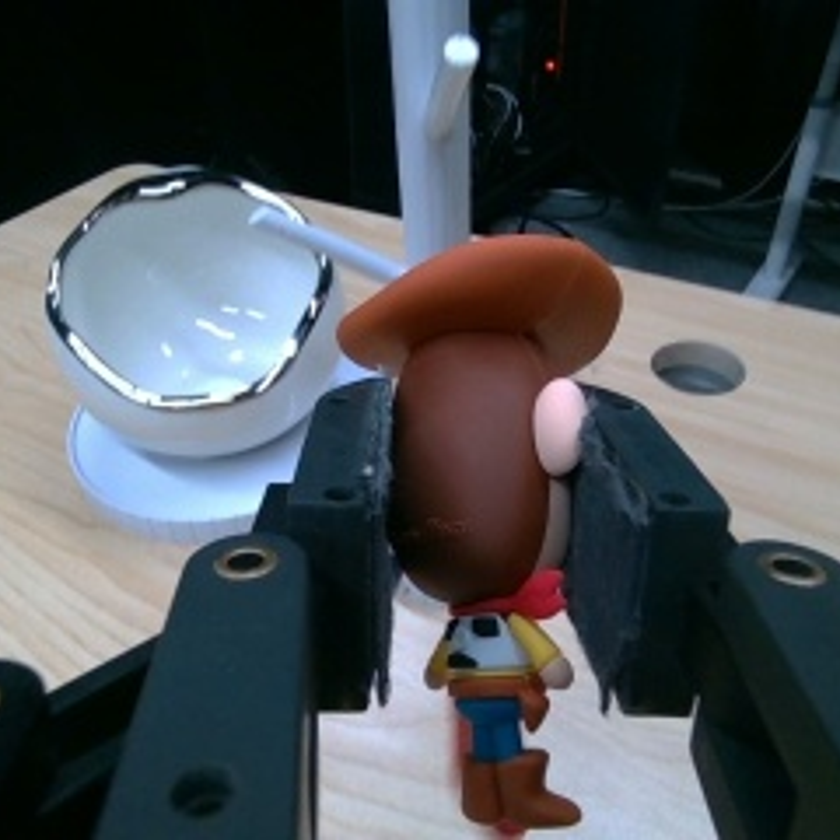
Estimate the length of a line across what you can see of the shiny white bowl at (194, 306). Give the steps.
Real size ~ 13.0 cm
Edges: (124, 186), (265, 440)
Apparent size = sqrt((265 - 124)**2 + (440 - 186)**2) = 291 px
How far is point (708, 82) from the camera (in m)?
1.873
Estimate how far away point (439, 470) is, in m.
0.095
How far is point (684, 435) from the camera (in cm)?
37.8
